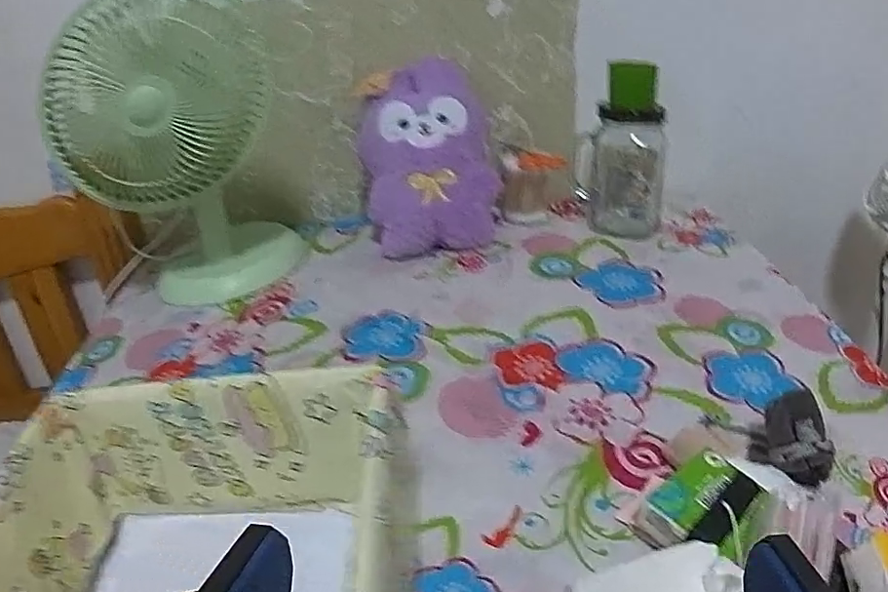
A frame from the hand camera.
After a quarter turn to the left, which edge would the green fan at <153, 77> be closer to, the bottom or top?
Bottom.
Measuring distance in pixels from the image's bottom edge, which of the purple plush toy at <435, 192> or the green lid at <635, 82> is closer?
The purple plush toy.
If you subtract the horizontal image position of the green fan at <153, 77> from that of the green lid at <635, 82>, measured from the left edge, is the result positive?
Yes.
If a ripple spread out evenly in all directions from the camera, which object would it pass second, the purple plush toy at <435, 192> or the green fan at <153, 77>?
The purple plush toy.
To push the green lid at <635, 82> toward the purple plush toy at <435, 192>, which side of the green lid at <635, 82> does my hand go on, left or right, from the camera's view?
Right.
